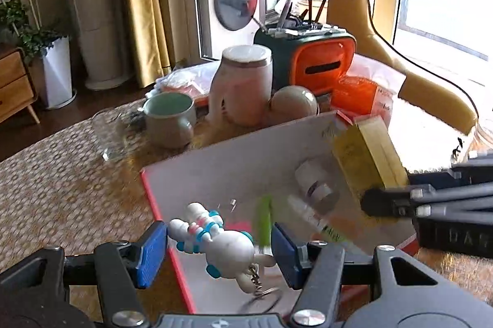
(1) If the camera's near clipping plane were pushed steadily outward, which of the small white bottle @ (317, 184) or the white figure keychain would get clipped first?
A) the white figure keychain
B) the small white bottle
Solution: A
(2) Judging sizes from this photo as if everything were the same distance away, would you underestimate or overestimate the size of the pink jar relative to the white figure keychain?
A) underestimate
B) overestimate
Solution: A
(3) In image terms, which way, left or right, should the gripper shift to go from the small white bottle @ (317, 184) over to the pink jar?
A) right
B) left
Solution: B
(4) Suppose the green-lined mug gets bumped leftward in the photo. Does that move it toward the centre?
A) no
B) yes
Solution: A
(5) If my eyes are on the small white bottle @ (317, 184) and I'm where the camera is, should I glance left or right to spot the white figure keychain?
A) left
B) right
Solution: A
